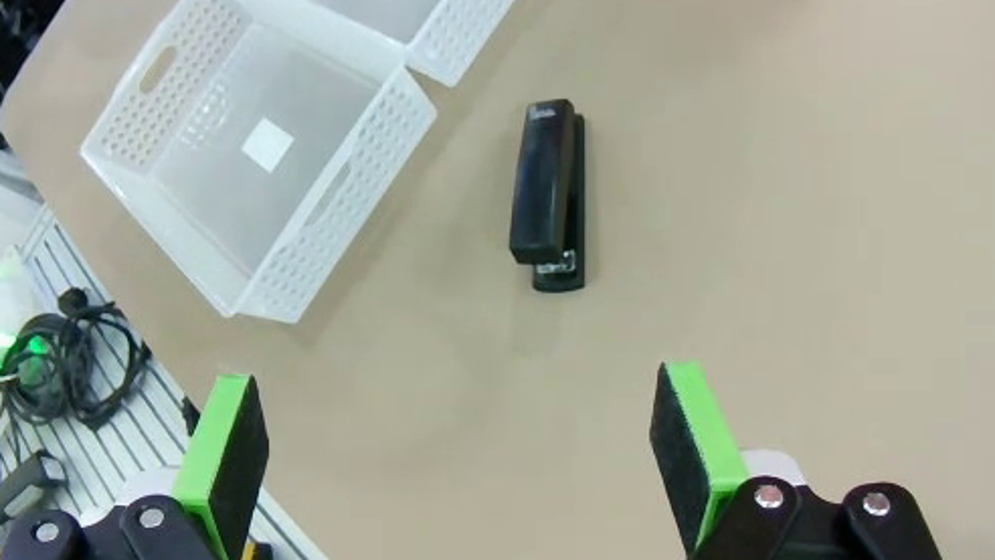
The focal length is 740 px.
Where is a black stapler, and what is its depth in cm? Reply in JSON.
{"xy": [549, 223], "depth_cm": 41.1}
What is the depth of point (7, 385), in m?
0.807
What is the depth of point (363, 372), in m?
0.491
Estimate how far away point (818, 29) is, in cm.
43.3
